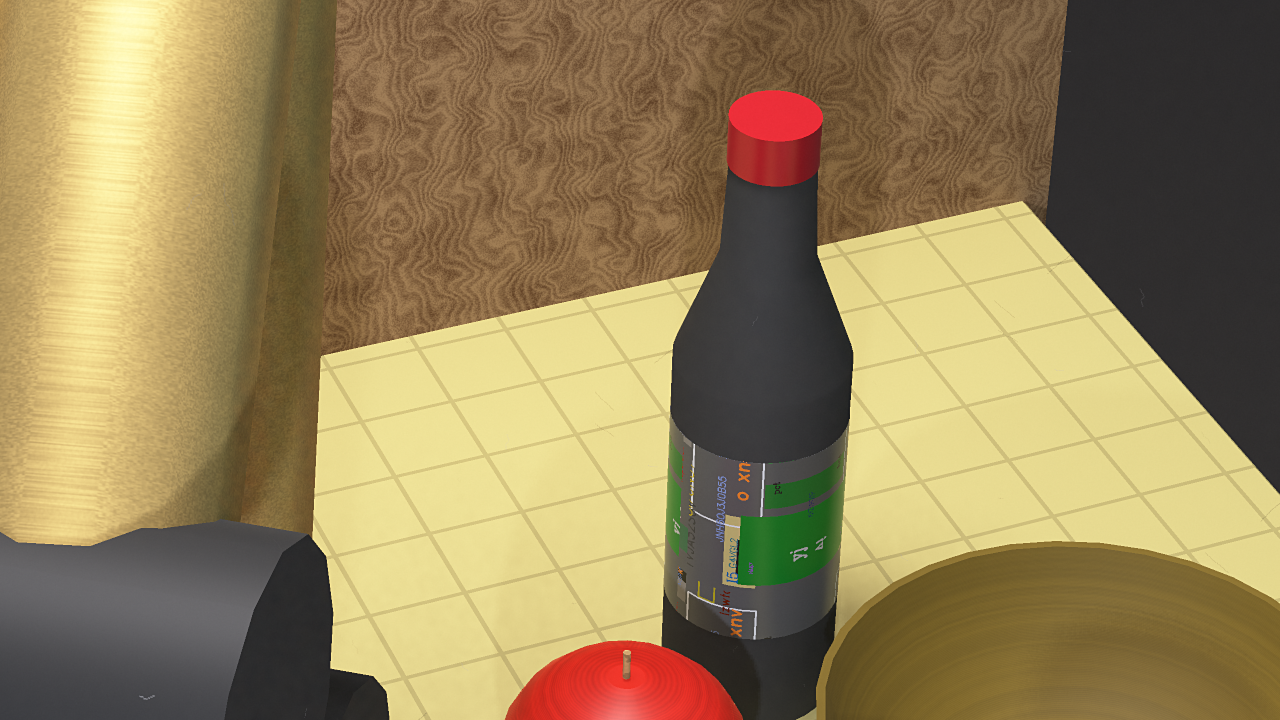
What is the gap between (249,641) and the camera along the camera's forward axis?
0.91 meters

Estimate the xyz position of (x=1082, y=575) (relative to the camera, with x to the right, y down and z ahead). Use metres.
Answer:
(0.153, 0.074, 1.439)

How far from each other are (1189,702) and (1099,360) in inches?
8.69

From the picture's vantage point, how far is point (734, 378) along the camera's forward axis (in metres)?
1.35

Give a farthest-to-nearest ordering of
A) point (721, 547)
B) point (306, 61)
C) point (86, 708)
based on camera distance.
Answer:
point (721, 547), point (306, 61), point (86, 708)

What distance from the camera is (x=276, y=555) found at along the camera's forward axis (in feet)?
3.04

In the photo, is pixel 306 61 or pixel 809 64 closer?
pixel 306 61

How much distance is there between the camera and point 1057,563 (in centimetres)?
143.8

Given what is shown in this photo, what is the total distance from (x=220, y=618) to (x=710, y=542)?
1.619 feet

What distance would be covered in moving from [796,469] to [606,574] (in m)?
0.15

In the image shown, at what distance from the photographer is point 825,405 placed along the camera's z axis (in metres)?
1.36

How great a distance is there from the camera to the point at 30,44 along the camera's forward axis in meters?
0.96

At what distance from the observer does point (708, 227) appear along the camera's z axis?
1643 millimetres

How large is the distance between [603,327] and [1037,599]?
0.26 metres

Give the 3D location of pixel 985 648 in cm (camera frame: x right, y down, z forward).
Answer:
(11.9, 9.9, 143.4)

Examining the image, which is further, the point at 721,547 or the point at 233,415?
the point at 721,547

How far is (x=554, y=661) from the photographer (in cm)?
135.7

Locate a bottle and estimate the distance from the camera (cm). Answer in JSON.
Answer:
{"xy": [760, 429], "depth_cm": 135.7}
